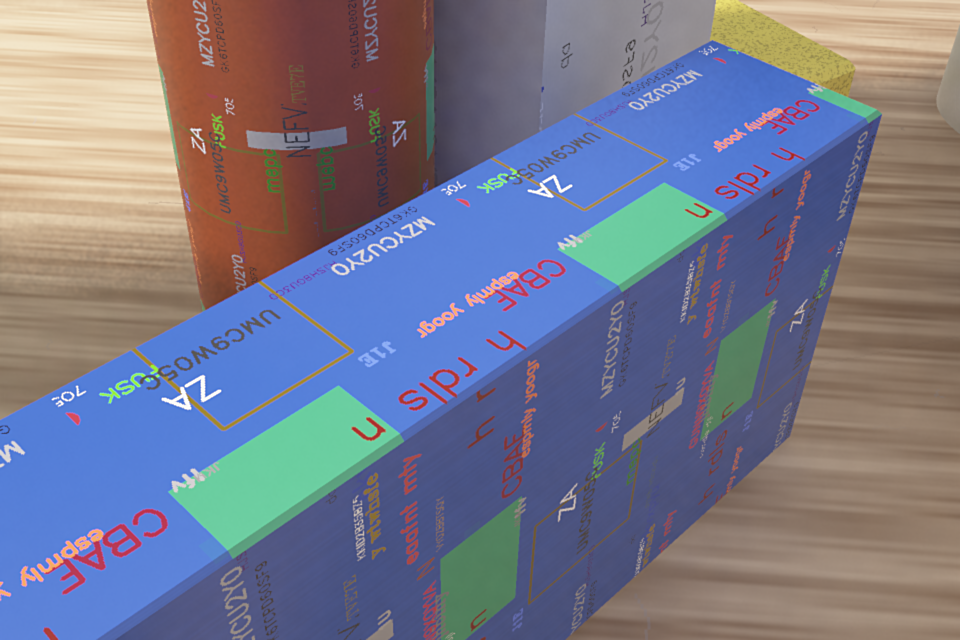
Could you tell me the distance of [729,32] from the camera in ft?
1.113

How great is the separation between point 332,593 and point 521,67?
0.393ft

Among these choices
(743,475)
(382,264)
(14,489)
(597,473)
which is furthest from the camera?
(743,475)

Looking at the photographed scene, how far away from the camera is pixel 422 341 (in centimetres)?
15.5

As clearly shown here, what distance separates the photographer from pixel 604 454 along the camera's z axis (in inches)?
7.41

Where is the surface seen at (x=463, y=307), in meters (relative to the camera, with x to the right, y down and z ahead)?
(-0.002, -0.002, 0.160)

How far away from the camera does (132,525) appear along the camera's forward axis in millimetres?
130

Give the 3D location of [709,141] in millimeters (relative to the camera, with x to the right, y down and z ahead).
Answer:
(39, -30, 194)

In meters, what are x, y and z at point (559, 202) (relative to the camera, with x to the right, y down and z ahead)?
(0.013, -0.018, 0.180)

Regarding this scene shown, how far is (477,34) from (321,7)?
47 mm

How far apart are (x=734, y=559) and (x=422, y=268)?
10.6 cm

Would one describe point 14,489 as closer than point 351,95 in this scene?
Yes

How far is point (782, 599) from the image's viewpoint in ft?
0.742

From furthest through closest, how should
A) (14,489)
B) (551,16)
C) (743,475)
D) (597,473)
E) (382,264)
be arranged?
(743,475) > (551,16) > (597,473) > (382,264) > (14,489)

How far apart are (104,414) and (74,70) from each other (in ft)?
0.885

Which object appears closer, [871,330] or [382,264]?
[382,264]

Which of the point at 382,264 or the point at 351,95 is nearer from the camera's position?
the point at 382,264

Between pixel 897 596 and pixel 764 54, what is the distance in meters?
0.166

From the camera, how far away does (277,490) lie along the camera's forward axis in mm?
134

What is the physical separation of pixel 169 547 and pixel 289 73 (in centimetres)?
9.7

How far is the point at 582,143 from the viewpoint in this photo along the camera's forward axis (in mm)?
193

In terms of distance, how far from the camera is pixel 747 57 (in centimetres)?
21.7

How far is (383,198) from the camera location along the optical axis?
222mm
